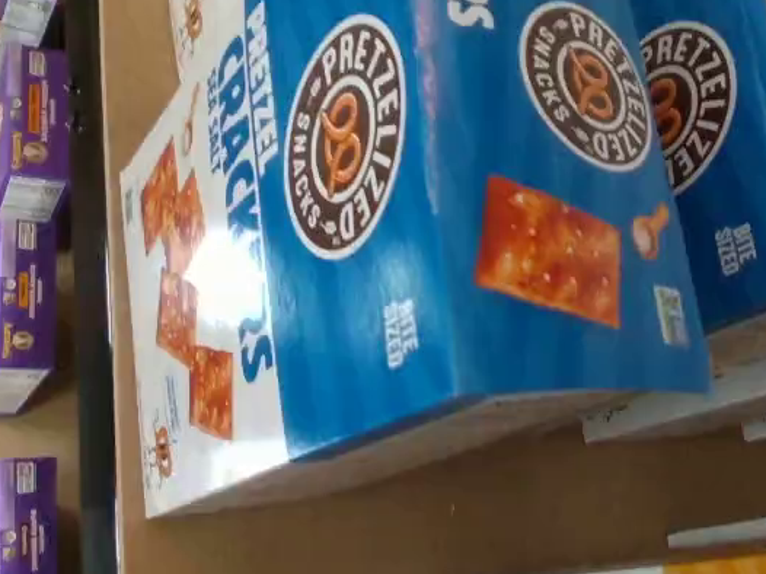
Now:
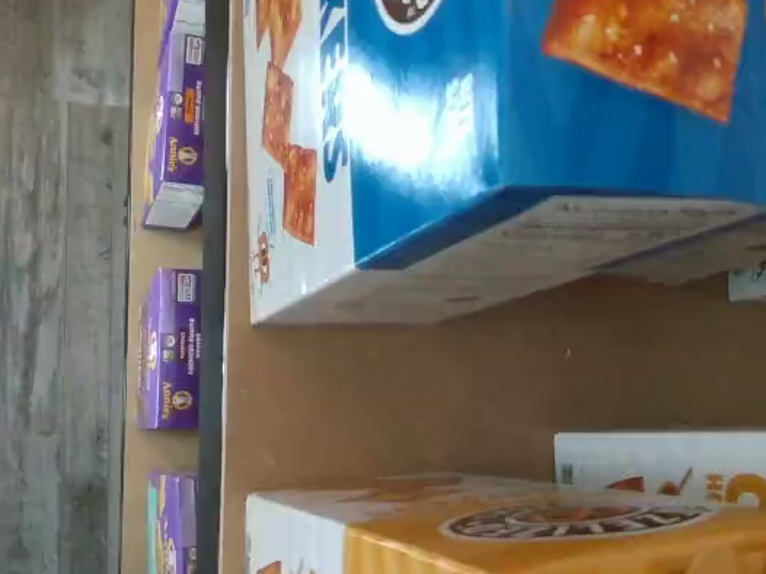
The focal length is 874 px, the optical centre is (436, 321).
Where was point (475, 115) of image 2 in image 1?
[418, 335]
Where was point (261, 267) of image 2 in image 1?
[159, 461]
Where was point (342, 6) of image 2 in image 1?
[256, 229]
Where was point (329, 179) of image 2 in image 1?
[250, 380]
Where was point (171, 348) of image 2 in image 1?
[12, 545]
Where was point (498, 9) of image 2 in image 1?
[433, 251]
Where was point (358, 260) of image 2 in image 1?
[292, 455]
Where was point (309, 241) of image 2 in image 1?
[226, 437]
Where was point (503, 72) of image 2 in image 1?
[444, 302]
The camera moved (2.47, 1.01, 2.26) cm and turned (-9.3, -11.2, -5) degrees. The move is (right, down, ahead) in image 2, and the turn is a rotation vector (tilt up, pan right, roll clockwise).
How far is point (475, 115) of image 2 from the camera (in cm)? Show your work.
In image 1: (418, 335)
Lens distortion: small
With the camera's turn undone = (418, 335) rotated by (9.3, 11.2, 5) degrees = (596, 197)
Shift in x = 596 − 475 = 121 px
Pixels from centre = 596 − 436 = 160 px
Depth = (focal length × move right − pixels from centre × move ahead) / shift = (874 × 2.47 − 160 × 2.26) / 121 = (2158.78 − 361.6) / 121 = 1797.18 / 121 = 14.9 cm
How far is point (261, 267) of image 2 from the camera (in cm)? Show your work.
In image 1: (159, 461)
Lens distortion: small
With the camera's turn undone = (159, 461) rotated by (9.3, 11.2, 5) degrees = (336, 299)
Shift in x = 336 − 261 = 75 px
Pixels from centre = 336 − 436 = -100 px
Depth = (focal length × move right − pixels from centre × move ahead) / shift = (874 × 2.47 − (-100) × 2.26) / 75 = (2158.78 − (-226)) / 75 = 2384.78 / 75 = 31.8 cm
